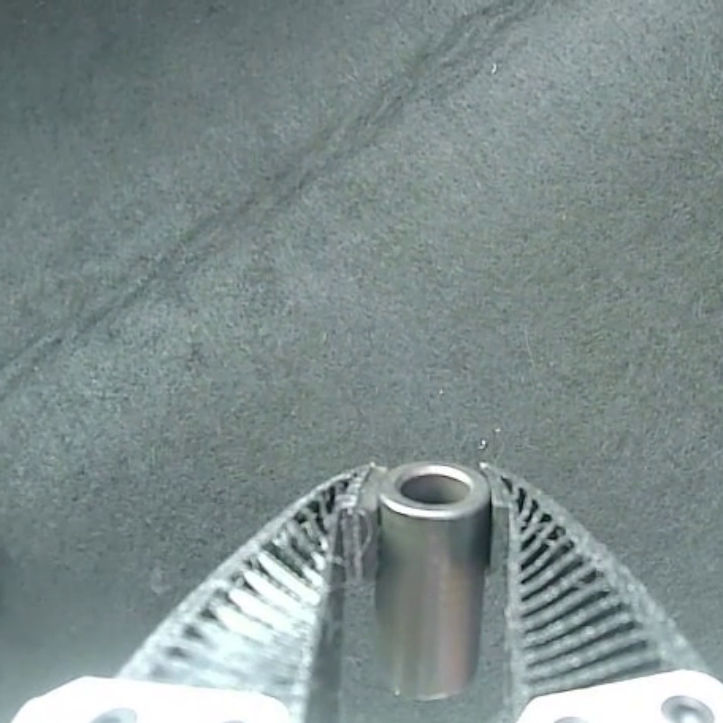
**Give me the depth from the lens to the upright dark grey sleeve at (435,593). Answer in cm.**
Estimated at 12 centimetres.

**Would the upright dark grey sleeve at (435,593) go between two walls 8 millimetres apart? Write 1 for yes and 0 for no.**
0

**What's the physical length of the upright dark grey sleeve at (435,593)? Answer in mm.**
I make the upright dark grey sleeve at (435,593) about 42 millimetres.

